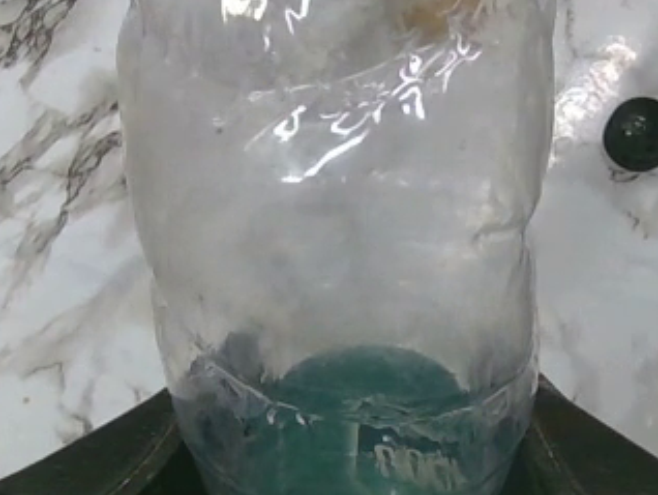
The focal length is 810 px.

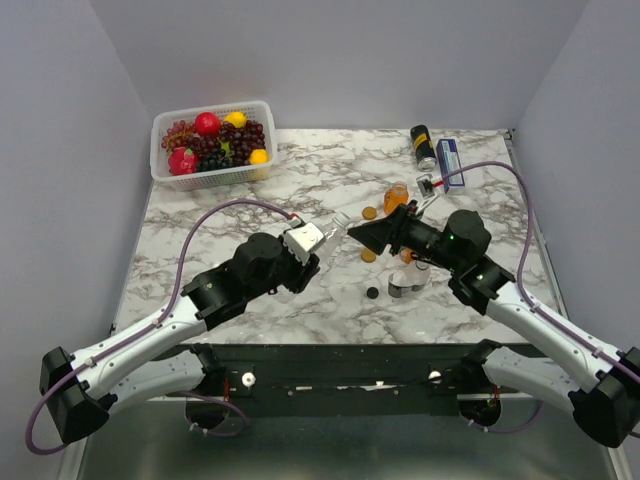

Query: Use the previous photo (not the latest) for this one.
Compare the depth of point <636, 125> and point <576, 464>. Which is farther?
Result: point <636, 125>
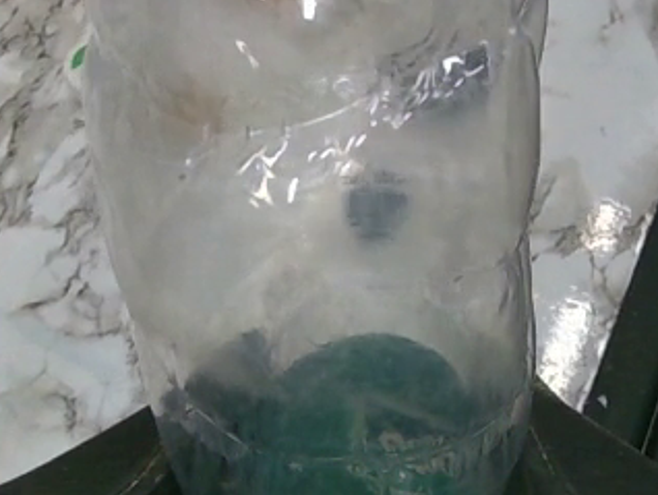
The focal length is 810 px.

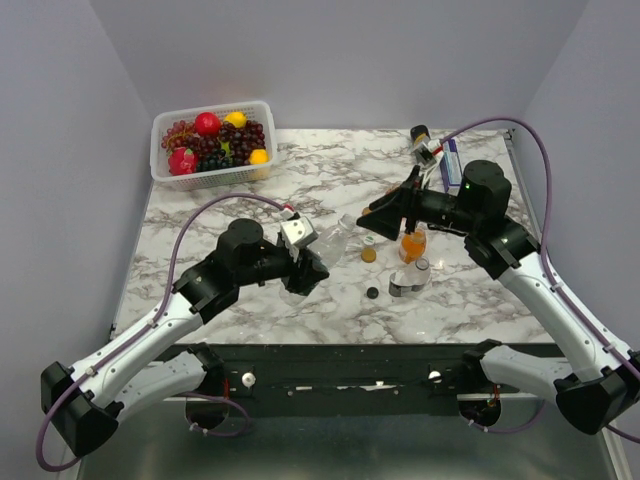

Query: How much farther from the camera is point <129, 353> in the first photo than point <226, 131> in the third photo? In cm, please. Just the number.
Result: 26.9
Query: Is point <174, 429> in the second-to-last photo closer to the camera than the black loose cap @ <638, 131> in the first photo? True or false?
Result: True
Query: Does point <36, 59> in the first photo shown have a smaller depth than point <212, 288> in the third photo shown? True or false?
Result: False
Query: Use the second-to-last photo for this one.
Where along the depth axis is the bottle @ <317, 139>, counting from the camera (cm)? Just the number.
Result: 7.7
